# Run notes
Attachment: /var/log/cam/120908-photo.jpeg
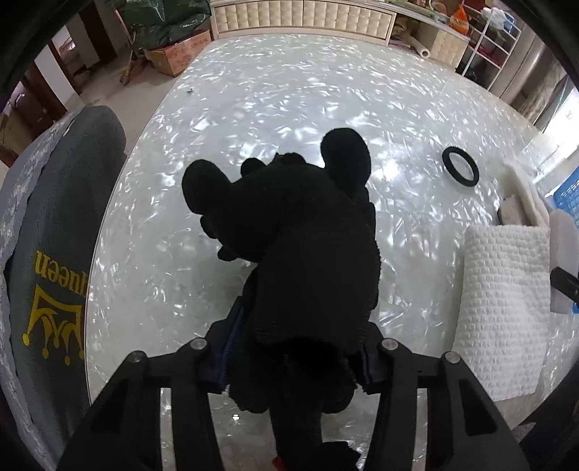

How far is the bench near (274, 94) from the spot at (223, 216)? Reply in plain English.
I'd say 16.6 cm.
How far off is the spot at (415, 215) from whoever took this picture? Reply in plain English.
It's roughly 14.4 cm from the lens.
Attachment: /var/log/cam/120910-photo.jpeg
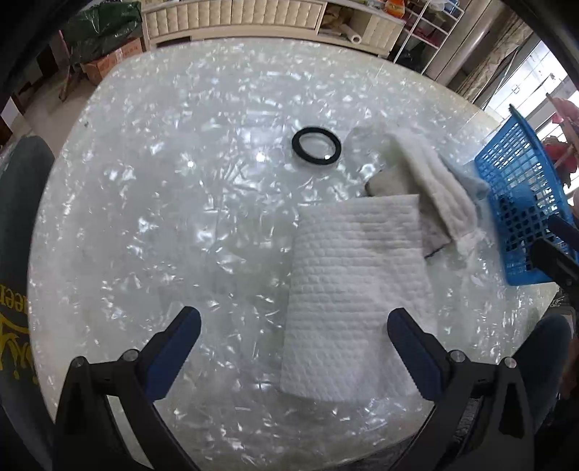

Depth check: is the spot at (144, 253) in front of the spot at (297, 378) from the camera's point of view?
no
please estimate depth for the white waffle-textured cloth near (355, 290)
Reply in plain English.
It's about 11.7 cm away.
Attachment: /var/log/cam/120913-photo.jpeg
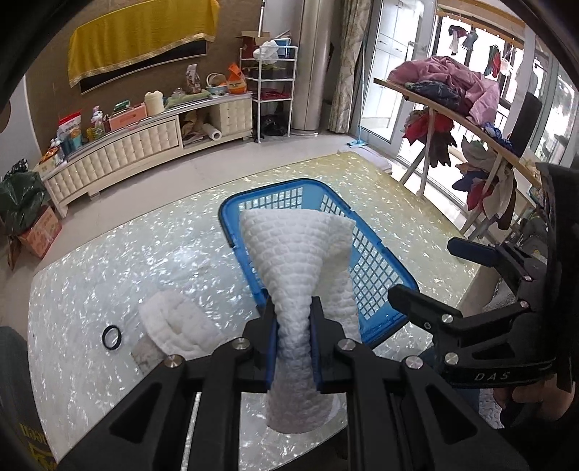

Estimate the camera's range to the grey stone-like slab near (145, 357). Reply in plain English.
24.7 cm or so.
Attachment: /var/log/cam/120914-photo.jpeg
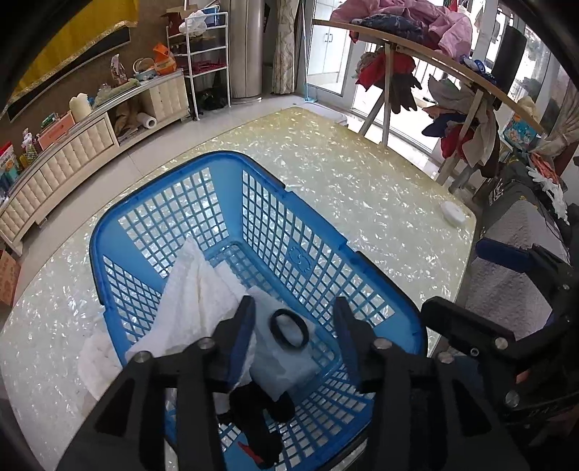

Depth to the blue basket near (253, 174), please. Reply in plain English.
Estimated at 19.1 cm.
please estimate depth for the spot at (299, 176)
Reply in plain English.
Approximately 37.3 cm.
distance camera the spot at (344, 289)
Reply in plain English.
I'd estimate 17.0 cm.
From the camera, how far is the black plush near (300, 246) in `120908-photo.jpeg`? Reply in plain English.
Around 7.4 cm.
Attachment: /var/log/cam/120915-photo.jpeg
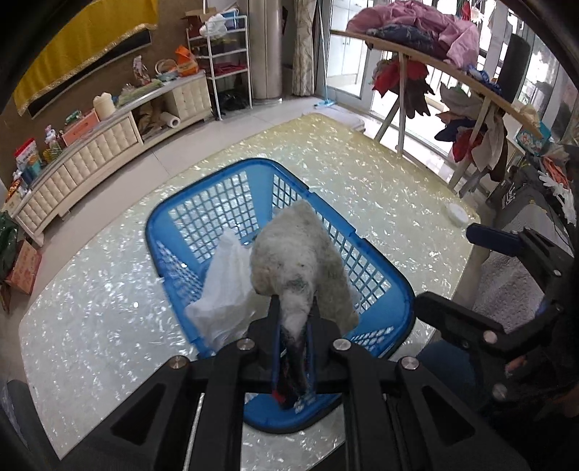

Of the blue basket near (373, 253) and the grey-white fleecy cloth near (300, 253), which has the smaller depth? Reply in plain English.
The grey-white fleecy cloth is in front.
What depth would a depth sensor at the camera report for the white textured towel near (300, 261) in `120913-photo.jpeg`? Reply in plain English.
I'd say 10.0 cm.
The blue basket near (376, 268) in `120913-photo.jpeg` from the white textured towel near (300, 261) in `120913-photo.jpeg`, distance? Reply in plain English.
I get 21.3 cm.
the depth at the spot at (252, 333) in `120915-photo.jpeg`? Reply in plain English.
It's 8.3 cm away.
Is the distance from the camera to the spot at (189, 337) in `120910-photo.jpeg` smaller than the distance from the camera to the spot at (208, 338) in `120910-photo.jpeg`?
yes
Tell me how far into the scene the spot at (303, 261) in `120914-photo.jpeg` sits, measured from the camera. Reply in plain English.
The depth is 20.0 cm.
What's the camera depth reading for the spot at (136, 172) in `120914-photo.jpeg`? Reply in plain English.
Roughly 98.6 cm from the viewpoint.
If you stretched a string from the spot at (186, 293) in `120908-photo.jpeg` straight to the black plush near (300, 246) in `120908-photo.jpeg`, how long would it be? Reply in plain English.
roughly 9.2 cm
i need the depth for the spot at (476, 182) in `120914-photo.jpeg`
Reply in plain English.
It's about 117.9 cm away.
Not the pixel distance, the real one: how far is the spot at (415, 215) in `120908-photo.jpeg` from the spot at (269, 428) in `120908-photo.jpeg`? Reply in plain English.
About 17.6 cm, straight-line.
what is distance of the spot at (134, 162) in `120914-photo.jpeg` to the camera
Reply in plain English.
The spot at (134, 162) in `120914-photo.jpeg` sits about 103.0 cm away.
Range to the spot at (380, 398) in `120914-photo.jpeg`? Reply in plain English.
Somewhere near 5.1 cm.
